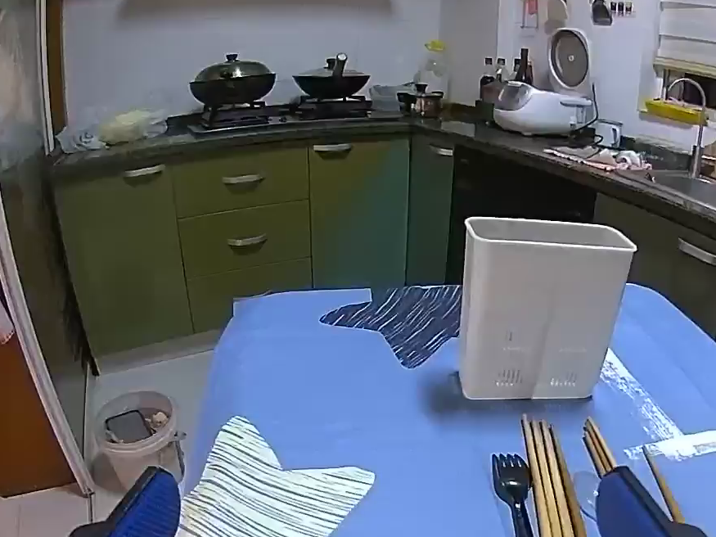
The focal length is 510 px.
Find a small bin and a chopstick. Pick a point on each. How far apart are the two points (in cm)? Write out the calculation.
Small bin: pixel (542, 286), depth ≈ 40.0 cm
Chopstick: pixel (574, 504), depth ≈ 34.6 cm
Offset in the image plane ≈ 16.8 cm
Depth offset = 40.0 - 34.6 = 5.4 cm
Distance = √(offset in the image plane² + depth offset²) = √(16.8² + 5.4²) = 17.6 cm
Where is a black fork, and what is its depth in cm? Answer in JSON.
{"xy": [511, 471], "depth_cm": 37.6}
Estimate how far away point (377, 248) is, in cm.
196.8
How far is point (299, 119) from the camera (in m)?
1.71
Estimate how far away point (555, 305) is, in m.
0.41
